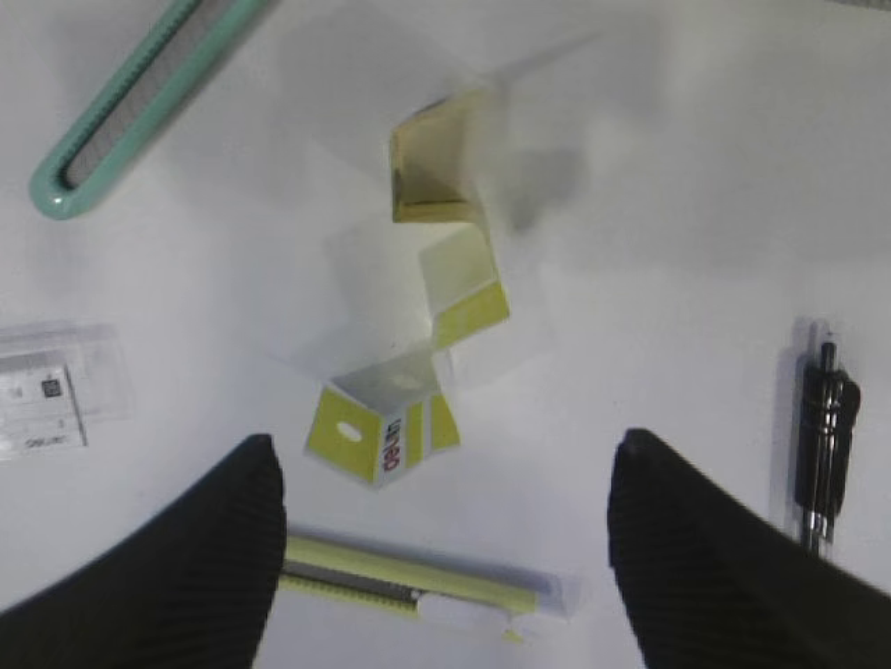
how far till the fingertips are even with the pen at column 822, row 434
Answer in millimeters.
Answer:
65 millimeters
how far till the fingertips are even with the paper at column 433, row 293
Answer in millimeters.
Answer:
82 millimeters
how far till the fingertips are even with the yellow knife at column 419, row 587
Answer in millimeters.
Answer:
58 millimeters
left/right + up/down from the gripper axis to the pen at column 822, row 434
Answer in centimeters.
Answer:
right 11.2 centimeters, down 4.3 centimeters
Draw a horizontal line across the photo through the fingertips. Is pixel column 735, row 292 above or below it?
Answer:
above
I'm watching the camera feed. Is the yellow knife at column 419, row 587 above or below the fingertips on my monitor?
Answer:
below
